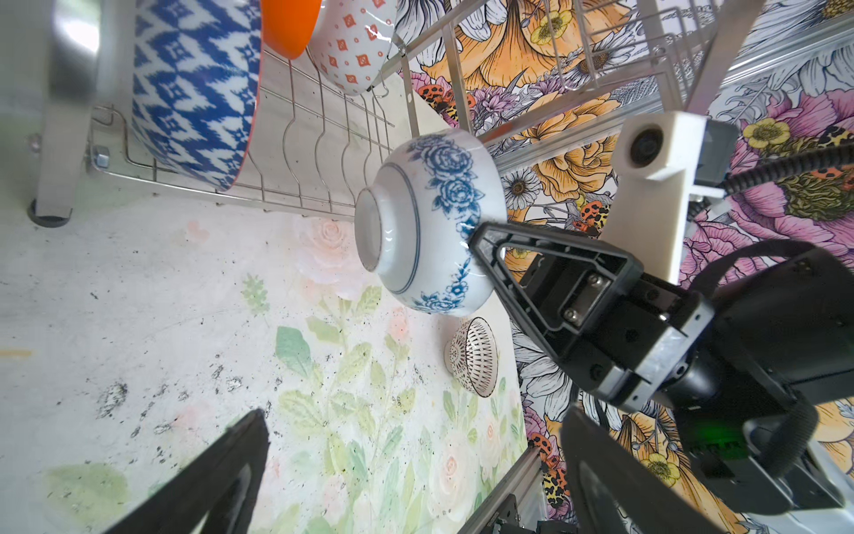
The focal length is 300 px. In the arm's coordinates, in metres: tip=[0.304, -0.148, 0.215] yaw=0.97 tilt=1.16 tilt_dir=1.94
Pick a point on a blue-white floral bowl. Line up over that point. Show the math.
Blue-white floral bowl: pixel (434, 192)
Spot straight below the gripper: (178, 409)
Offset right in the picture ≈ 0.025 m
Offset up in the picture ≈ 0.098 m
Picture right, in the arm's axes = (cos(yaw), sin(yaw)) = (cos(0.97), sin(0.97)) = (0.565, 0.825)
Picture up, in the arm's axes = (-sin(yaw), cos(yaw)) = (-0.825, 0.565)
Move = offset right × picture right + offset up × picture up = 0.025 × (0.565, 0.825) + 0.098 × (-0.825, 0.565) = (-0.067, 0.076) m
Goal = tip + move = (0.304, -0.148) + (-0.067, 0.076) = (0.237, -0.072) m
Distance to move = √((-0.067)² + 0.076²) = 0.101 m
Lined up before the move (within 0.02 m)? 0.101 ≥ 0.02, so no
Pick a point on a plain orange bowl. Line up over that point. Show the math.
Plain orange bowl: pixel (289, 32)
Spot straight below the gripper: (178, 409)
Offset right in the picture ≈ -0.021 m (measured parallel to the ground, though from here the point appears right of the landing spot)
Offset up in the picture ≈ 0.254 m
Picture right, in the arm's axes = (cos(yaw), sin(yaw)) = (cos(0.97), sin(0.97)) = (0.565, 0.825)
Picture up, in the arm's axes = (-sin(yaw), cos(yaw)) = (-0.825, 0.565)
Move = offset right × picture right + offset up × picture up = -0.021 × (0.565, 0.825) + 0.254 × (-0.825, 0.565) = (-0.221, 0.126) m
Goal = tip + move = (0.304, -0.148) + (-0.221, 0.126) = (0.083, -0.022) m
Distance to move = √((-0.221)² + 0.126²) = 0.254 m
Lined up before the move (within 0.02 m)? 0.254 ≥ 0.02, so no
